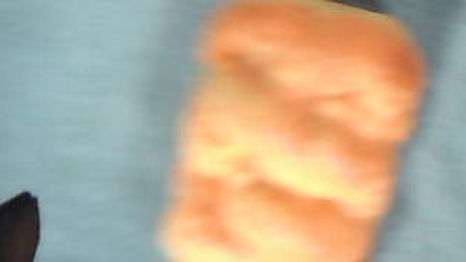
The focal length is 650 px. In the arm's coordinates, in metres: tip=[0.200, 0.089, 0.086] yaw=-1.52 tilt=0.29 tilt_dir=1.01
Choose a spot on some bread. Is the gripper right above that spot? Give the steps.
Bread: pixel (286, 187)
Where the gripper would land: (290, 165)
Error right in the picture ~ 0.000 m
Error up in the picture ~ -0.006 m
Picture right, in the arm's axes = (cos(yaw), sin(yaw)) = (cos(-1.52), sin(-1.52)) = (0.051, -0.999)
Picture up, in the arm's axes = (-sin(yaw), cos(yaw)) = (0.999, 0.051)
Move = error right * picture right + error up * picture up = 0.000 * (0.051, -0.999) + (-0.006) * (0.999, 0.051) = (-0.006, 0.000) m
Goal = tip + move = (0.200, 0.089) + (-0.006, 0.000) = (0.194, 0.089) m
Length of the move = sqrt((-0.006)**2 + 0.000**2) = 0.006 m
Lined up (within 0.02 m)? 0.006 < 0.02, so yes
